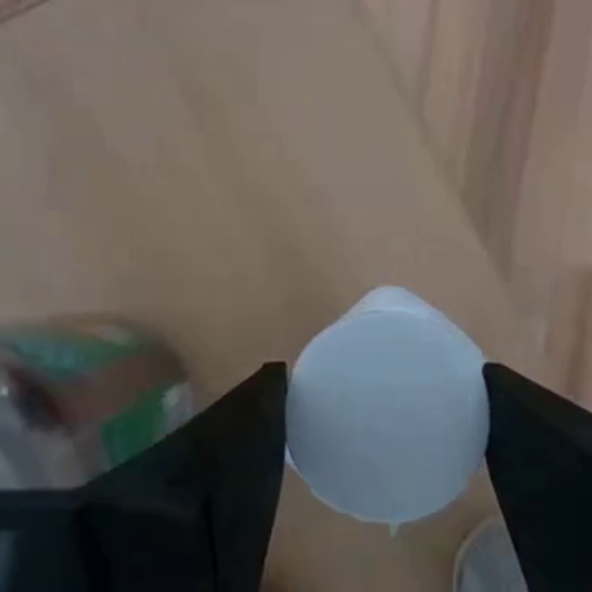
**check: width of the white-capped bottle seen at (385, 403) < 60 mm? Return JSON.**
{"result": true}

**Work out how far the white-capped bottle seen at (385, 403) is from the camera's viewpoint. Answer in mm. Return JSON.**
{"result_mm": 98}

